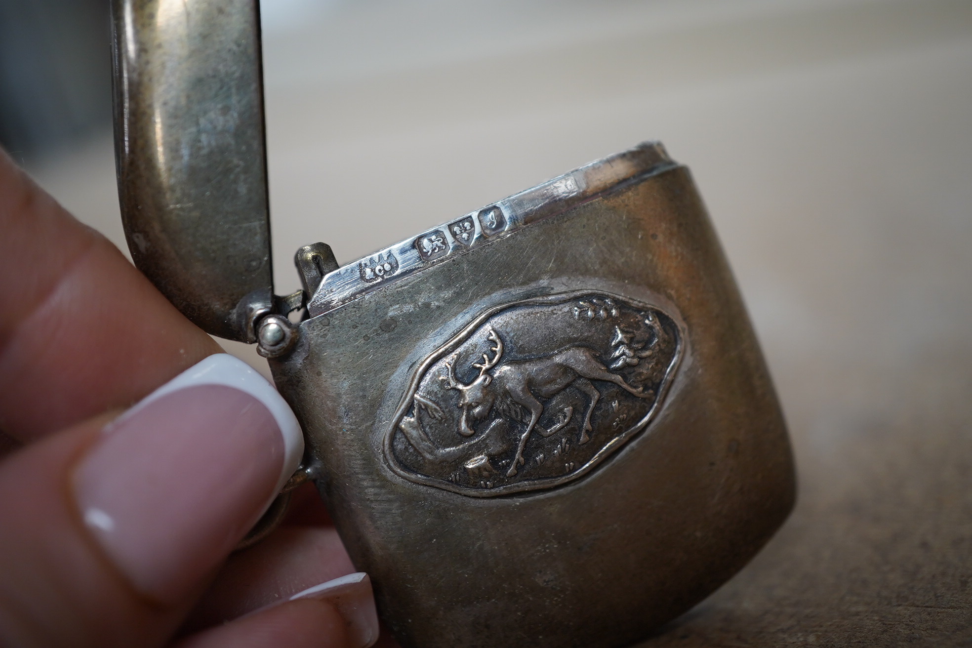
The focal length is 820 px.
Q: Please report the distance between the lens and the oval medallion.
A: The oval medallion lies at roughly 6.4 cm from the camera.
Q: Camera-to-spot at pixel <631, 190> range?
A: The spot at pixel <631, 190> is at a depth of 6.7 cm.
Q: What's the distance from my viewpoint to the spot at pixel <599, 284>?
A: From where the picture was taken, the spot at pixel <599, 284> is about 6.6 cm away.
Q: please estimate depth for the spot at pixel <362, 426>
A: From the viewpoint of this photo, the spot at pixel <362, 426> is 6.4 cm away.
